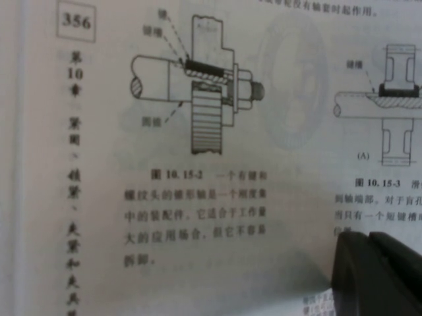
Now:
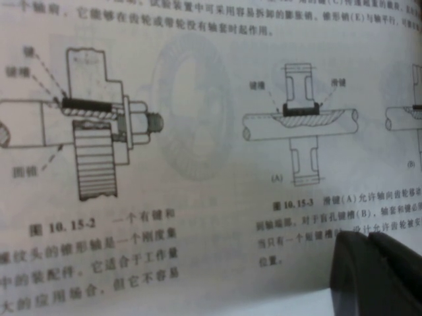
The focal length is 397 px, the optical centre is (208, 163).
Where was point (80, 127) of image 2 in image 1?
[197, 87]
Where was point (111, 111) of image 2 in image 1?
[222, 76]
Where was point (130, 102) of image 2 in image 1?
[239, 70]
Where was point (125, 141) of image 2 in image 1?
[232, 105]
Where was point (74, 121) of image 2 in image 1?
[193, 82]
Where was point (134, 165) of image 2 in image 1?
[237, 128]
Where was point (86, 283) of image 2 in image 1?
[192, 227]
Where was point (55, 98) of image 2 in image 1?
[180, 59]
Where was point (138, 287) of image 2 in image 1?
[232, 237]
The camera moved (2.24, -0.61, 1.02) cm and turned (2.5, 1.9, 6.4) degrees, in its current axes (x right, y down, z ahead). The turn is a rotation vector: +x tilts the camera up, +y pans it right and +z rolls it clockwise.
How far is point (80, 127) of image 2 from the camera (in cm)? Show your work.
Same point in image 1: (197, 87)
Lens distortion: small
Corrected for the turn = (197, 87) rotated by (-2.5, -1.9, -6.4) degrees = (177, 107)
Disparity in x = 177 - 80 = 97 px
Pixels from centre = 177 - 208 = -31 px
Depth = (focal length × move right - pixels from centre × move ahead) / disparity = (397 × 2.24 - (-31) × 1.02) / 97 = (889.28 - (-31.62)) / 97 = 920.9 / 97 = 9.5 cm
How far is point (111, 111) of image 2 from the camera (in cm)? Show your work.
Same point in image 1: (222, 76)
Lens distortion: small
Corrected for the turn = (222, 76) rotated by (-2.5, -1.9, -6.4) degrees = (200, 94)
Disparity in x = 200 - 111 = 89 px
Pixels from centre = 200 - 208 = -8 px
Depth = (focal length × move right - pixels from centre × move ahead) / disparity = (397 × 2.24 - (-8) × 1.02) / 89 = (889.28 - (-8.16)) / 89 = 897.44 / 89 = 10.1 cm
